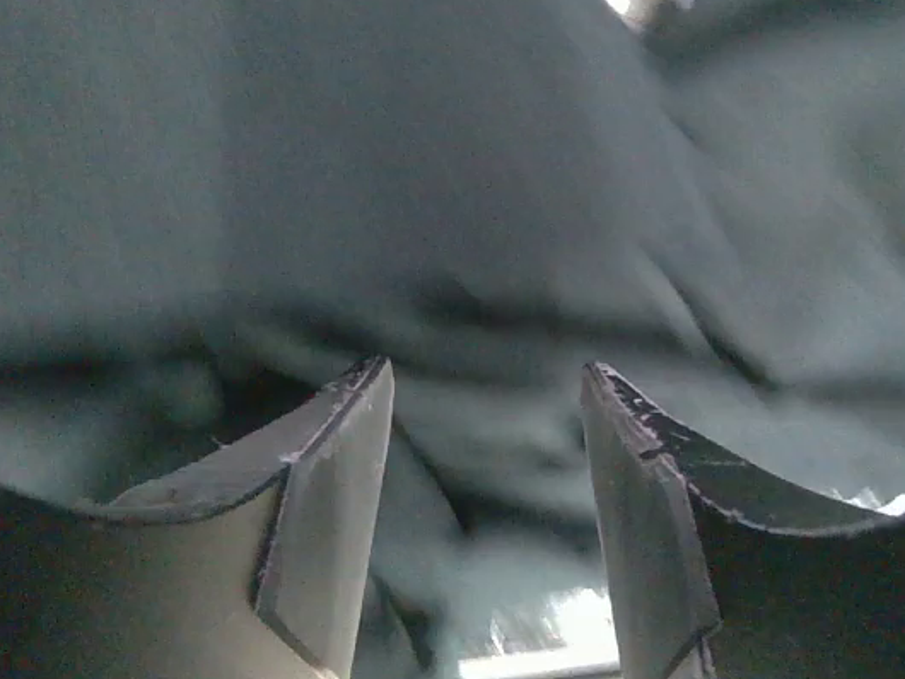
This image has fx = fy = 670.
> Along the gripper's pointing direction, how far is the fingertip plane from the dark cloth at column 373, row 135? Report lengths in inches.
About 2.5in.
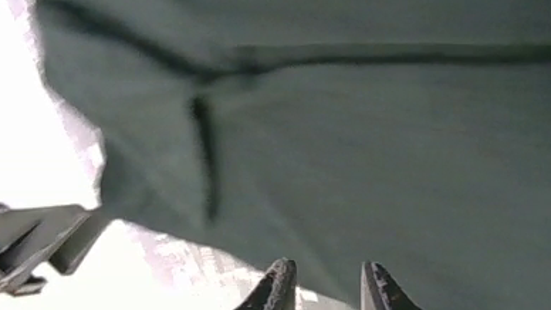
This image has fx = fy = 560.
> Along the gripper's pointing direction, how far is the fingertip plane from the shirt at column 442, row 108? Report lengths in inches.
About 2.4in.
